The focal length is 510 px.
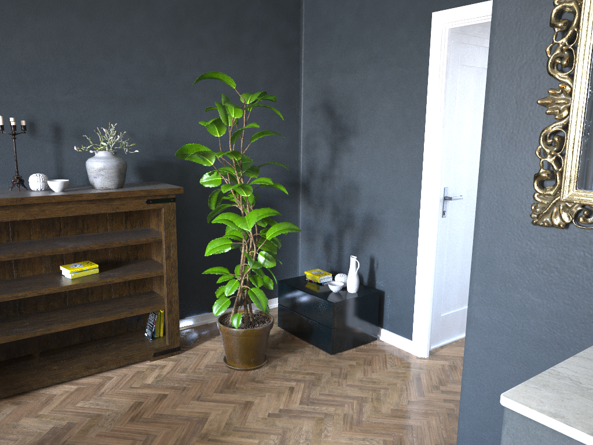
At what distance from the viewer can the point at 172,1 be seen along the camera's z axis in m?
3.58

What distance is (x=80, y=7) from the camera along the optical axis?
10.6ft

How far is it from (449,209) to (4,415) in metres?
3.02

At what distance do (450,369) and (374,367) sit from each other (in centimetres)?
50

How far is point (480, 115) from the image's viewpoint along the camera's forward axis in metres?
3.65

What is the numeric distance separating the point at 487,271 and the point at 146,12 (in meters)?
2.87

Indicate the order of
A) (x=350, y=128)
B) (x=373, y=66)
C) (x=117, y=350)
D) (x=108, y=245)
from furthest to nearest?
(x=350, y=128) → (x=373, y=66) → (x=117, y=350) → (x=108, y=245)

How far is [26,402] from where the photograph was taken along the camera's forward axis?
9.60 feet

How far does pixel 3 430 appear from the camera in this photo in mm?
2657

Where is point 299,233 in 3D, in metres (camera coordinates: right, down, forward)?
(0.03, 0.03, 4.60)

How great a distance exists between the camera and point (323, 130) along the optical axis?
4.20 metres

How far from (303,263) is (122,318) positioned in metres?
1.64

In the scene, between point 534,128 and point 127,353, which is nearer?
point 534,128

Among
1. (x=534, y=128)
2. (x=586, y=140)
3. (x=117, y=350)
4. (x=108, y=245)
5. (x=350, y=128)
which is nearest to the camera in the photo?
(x=586, y=140)

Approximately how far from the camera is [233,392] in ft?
10.1

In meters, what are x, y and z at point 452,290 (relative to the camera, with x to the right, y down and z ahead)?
(1.15, 0.44, 3.79)

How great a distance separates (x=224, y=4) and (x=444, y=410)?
10.4ft

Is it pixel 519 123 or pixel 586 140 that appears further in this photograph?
pixel 519 123

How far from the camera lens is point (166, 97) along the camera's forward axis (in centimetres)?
366

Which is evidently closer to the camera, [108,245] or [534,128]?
[534,128]

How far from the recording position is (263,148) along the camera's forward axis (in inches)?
166

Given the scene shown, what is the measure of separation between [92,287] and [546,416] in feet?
10.2

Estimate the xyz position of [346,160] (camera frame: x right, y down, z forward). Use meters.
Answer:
(0.39, -0.55, 4.02)
